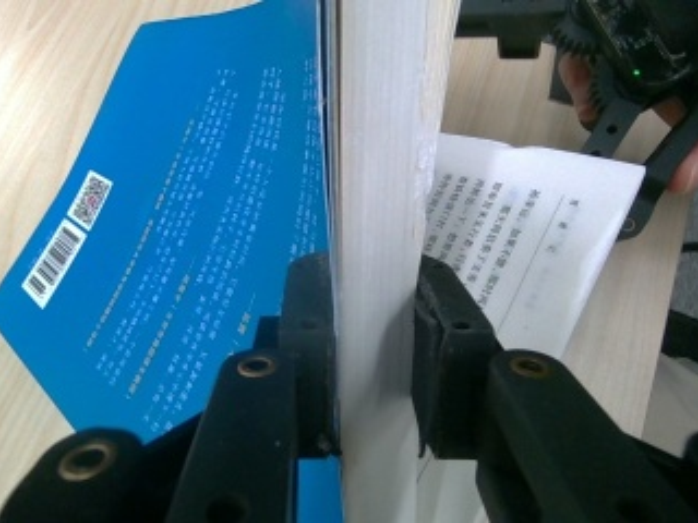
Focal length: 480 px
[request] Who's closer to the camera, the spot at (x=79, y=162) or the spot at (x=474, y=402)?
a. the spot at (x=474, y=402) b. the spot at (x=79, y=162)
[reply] a. the spot at (x=474, y=402)
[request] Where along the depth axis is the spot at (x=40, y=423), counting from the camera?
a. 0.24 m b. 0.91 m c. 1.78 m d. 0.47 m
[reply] a. 0.24 m
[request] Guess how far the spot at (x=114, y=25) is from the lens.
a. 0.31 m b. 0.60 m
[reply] a. 0.31 m
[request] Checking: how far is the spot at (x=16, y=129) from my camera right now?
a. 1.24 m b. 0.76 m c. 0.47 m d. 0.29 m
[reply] d. 0.29 m
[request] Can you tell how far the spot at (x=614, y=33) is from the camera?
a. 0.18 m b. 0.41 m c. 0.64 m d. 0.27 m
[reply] a. 0.18 m
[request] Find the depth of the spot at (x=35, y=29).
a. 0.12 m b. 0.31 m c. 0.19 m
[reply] b. 0.31 m
